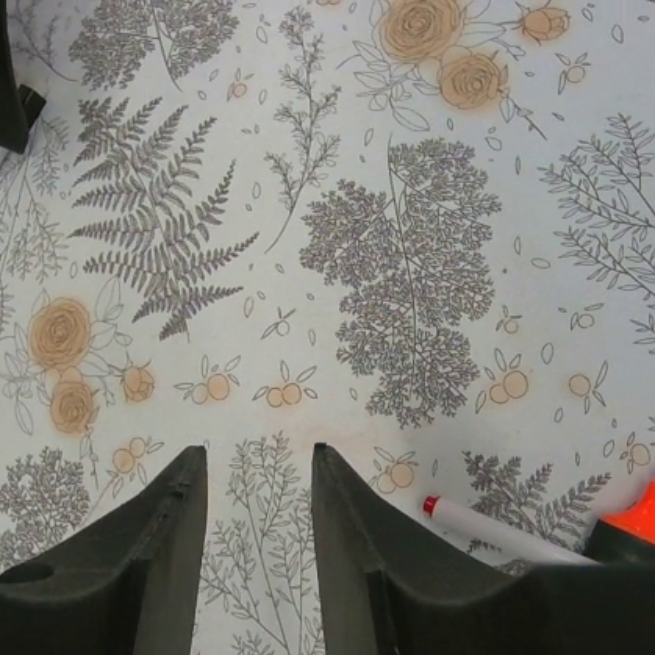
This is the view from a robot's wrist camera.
how far left or right do the fingers have to go to be in line with the slim white pen at x=449, y=515
[A] 7.5 centimeters left [B] 7.5 centimeters right
B
Determine the axial distance between the fingertips and the slim white pen at x=449, y=515.
[A] 2.1 centimeters [B] 3.7 centimeters
B
